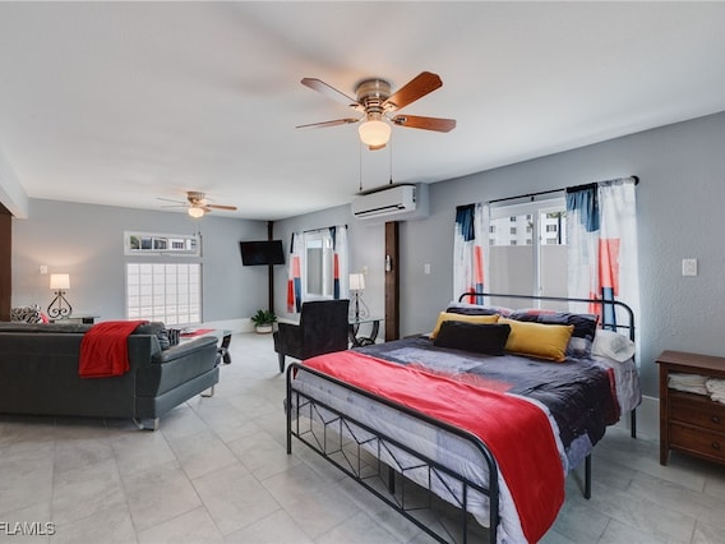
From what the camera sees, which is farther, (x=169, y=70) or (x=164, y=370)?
(x=164, y=370)

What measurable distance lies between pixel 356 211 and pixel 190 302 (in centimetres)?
433

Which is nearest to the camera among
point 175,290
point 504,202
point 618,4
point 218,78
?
point 618,4

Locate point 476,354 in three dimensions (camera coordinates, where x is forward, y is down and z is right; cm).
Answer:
(295, 69, 96)

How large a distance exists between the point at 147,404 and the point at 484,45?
3.54 m

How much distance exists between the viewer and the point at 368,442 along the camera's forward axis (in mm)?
2027

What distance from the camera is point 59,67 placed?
2115 millimetres

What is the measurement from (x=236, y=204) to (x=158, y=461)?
15.1 feet

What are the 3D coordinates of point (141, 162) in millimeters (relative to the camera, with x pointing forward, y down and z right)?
(3942, -1179, -2387)

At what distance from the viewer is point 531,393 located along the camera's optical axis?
6.44 ft

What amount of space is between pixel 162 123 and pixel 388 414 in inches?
110

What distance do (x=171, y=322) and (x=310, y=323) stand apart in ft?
14.7

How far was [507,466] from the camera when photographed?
142cm

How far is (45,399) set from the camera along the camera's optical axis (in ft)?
10.3

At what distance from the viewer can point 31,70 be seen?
2152 millimetres

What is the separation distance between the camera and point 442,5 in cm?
157

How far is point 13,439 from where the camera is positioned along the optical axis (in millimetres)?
2933

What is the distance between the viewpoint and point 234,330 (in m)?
7.89

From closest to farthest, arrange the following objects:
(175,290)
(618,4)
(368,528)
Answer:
1. (618,4)
2. (368,528)
3. (175,290)

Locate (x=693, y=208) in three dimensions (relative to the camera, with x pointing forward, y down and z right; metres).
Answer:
(2.70, -0.50, 2.60)

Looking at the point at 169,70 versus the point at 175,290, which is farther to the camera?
the point at 175,290

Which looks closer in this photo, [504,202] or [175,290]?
[504,202]

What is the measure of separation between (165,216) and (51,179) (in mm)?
2393
